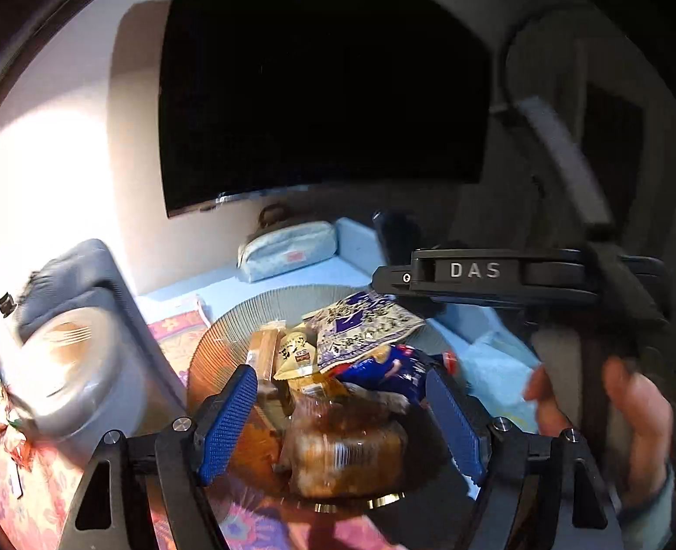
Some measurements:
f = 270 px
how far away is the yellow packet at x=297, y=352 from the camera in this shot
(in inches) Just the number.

10.8

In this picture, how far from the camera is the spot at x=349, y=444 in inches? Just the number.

6.0

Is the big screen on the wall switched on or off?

It looks off

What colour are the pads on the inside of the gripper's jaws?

Blue

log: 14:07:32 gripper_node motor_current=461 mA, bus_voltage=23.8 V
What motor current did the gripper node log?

461 mA

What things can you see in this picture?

Glass plate, wrapped snacks, zipped pouch, large screen, lidded container, patterned cloth, gripper, a hand

